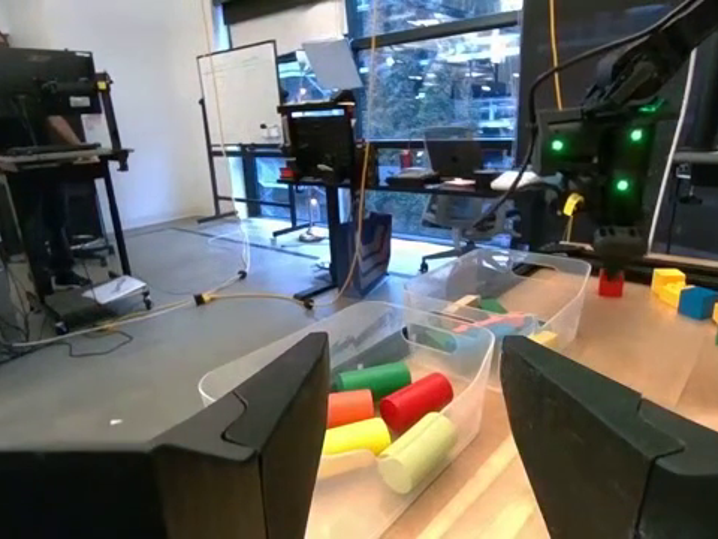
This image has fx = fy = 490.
Lining up with the orange cylinder at (x=350, y=403) — what's the left/right and up/down move for the gripper?
1.8 centimetres to the left, 16.8 centimetres down.
Give the vertical distance between the gripper's pointing direction and the green cylinder at (x=383, y=379) in the hand-mounted camera view.
16.8 centimetres down.
Forward distance along the gripper's axis, fingertips to the green cylinder at (x=383, y=379)?
25.9 centimetres.
